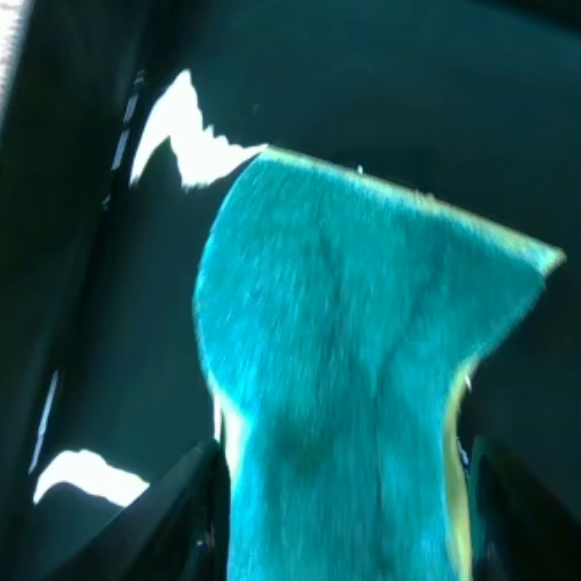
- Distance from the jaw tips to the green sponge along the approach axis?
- 2.6 cm.
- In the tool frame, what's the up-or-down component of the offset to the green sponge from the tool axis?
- Up by 2.0 cm.
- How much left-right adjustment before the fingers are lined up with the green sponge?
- Right by 0.4 cm.
